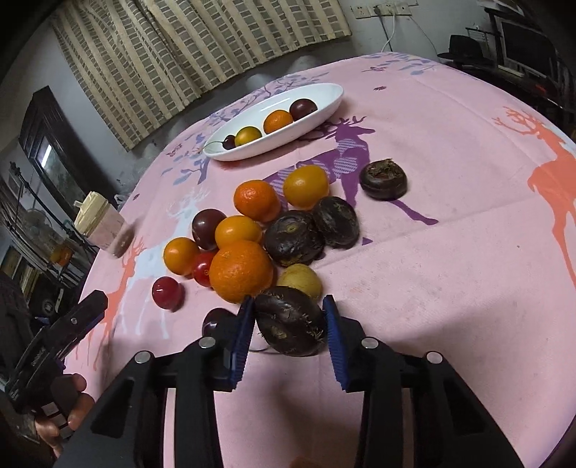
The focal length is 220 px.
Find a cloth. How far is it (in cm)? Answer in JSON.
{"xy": [460, 269], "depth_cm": 10.3}
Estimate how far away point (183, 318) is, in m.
0.172
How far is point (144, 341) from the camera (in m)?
0.174
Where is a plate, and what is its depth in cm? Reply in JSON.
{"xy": [327, 95], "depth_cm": 32.4}
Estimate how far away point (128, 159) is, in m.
1.156
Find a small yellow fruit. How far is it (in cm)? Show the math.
Position in the image: (301, 277)
Endpoints: (283, 271), (322, 288)
Size in pixels = √((322 - 283)² + (288 - 271)²) = 43 px
Actual size ≈ 2.5 cm
Depth = focal length · actual size / size in pixels = 220 · 2.5 / 43 = 12.8 cm
